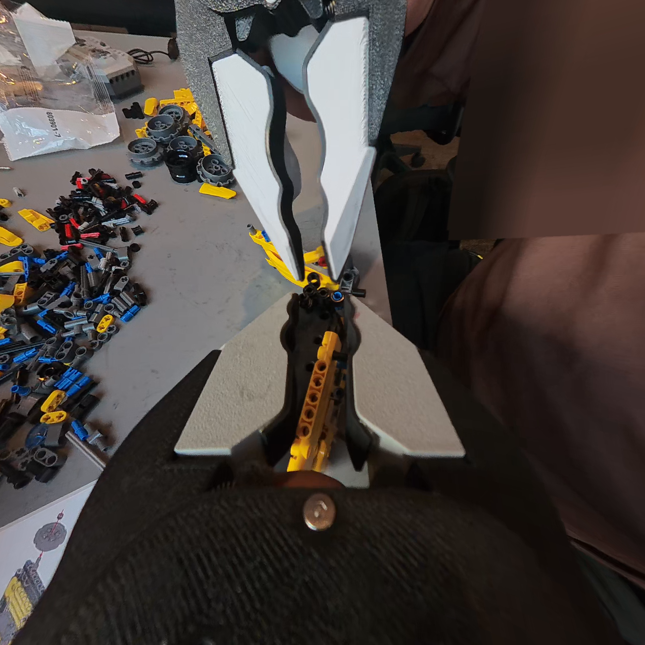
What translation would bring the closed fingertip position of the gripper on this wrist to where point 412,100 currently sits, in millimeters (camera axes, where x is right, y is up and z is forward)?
(82, 189, 96)

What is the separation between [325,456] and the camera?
0.15m

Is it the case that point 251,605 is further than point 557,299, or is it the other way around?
point 557,299

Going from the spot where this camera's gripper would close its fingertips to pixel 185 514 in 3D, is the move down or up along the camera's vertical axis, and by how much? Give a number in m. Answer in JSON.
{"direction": "down", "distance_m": 0.050}

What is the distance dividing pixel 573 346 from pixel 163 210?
37.6 cm

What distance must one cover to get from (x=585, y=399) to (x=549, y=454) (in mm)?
51

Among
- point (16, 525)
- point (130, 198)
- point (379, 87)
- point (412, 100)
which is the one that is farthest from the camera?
point (130, 198)

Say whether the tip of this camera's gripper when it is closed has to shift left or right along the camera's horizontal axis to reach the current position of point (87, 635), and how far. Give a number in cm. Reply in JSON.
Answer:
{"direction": "left", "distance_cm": 3.2}

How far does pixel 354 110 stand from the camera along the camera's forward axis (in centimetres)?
11.0

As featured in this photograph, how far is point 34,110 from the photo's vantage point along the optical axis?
29.1cm

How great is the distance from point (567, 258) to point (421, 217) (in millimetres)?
611

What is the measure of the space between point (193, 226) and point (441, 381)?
28.0 cm

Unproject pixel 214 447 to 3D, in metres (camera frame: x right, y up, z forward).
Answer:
(-0.026, -0.030, 0.064)

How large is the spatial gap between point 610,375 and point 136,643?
0.806 feet

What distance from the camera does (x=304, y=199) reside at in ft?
1.00

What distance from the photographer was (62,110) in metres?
0.30

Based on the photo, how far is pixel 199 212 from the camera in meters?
0.28

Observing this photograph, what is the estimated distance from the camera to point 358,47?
102 mm

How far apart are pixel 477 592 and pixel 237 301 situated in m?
0.23

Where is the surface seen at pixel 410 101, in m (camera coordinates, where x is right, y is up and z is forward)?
(0.080, 0.203, 0.248)

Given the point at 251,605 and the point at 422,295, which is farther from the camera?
the point at 422,295

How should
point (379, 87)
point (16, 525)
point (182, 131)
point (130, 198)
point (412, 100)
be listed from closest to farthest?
point (379, 87) < point (16, 525) < point (412, 100) < point (130, 198) < point (182, 131)

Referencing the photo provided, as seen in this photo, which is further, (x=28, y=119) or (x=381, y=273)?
(x=28, y=119)

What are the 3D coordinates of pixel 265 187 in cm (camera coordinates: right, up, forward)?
(-2.8, 6.6, 13.2)

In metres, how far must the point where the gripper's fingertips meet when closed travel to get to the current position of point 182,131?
0.33

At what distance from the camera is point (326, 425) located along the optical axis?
0.15 meters

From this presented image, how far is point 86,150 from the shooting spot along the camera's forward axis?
1.032 ft
